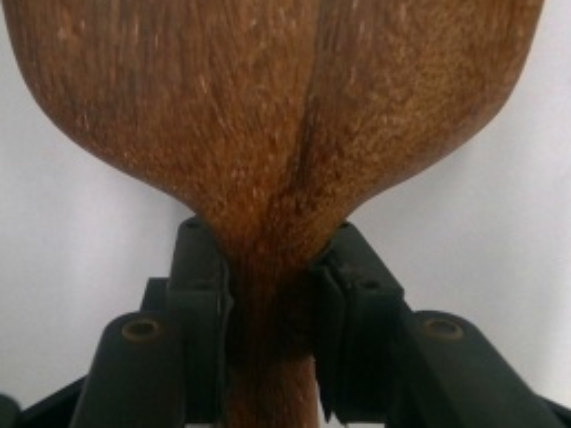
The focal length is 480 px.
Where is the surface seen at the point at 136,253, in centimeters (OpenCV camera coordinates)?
(-3.4, 0.9, 10.8)

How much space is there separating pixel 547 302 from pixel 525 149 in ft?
0.129

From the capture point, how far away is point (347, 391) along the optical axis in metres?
0.071

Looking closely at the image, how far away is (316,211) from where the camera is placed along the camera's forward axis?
0.068 m

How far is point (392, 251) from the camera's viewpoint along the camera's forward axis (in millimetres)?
118

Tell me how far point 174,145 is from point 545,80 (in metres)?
0.095

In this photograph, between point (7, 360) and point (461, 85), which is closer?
point (461, 85)

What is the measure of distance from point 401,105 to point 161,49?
30 millimetres

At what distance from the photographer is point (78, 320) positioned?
0.356 ft

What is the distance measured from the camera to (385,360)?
70 mm

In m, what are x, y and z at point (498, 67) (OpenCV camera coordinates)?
(0.027, -0.019, 0.065)

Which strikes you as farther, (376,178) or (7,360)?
(7,360)

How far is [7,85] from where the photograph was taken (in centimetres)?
9.6

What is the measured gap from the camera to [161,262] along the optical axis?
0.360 feet

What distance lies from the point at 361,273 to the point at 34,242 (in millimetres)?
75

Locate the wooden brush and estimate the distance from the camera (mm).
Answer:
[274,96], 59 mm

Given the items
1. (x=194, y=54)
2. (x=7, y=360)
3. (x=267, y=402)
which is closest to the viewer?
(x=194, y=54)

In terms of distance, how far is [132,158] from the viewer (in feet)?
0.201
